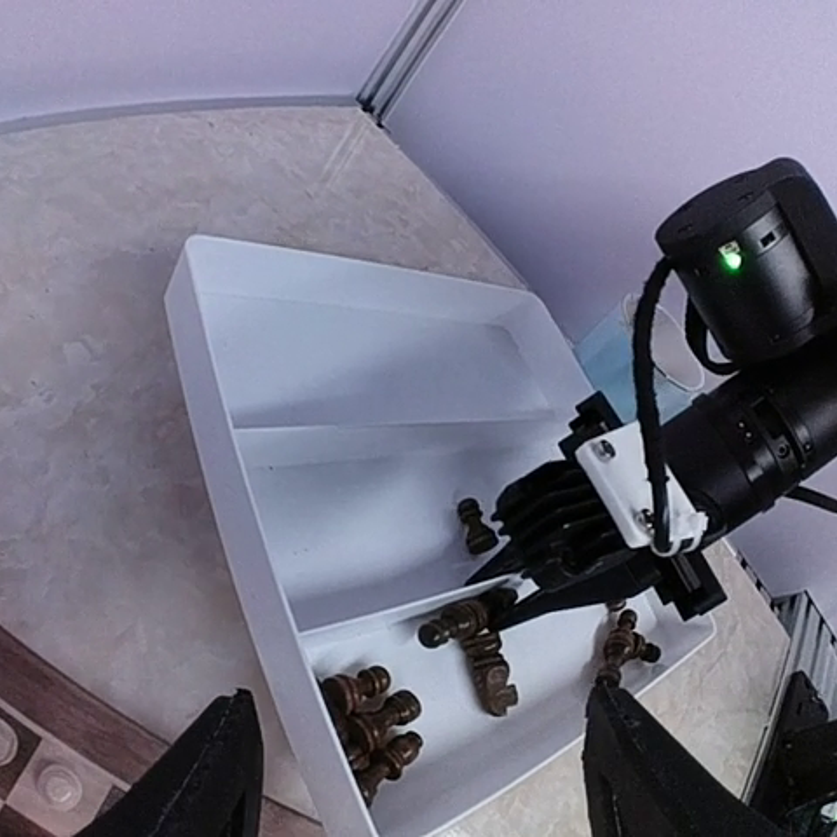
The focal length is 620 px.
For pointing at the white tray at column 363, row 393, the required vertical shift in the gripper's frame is down.
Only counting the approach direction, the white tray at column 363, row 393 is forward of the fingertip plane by 216 millimeters.
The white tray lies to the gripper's left.
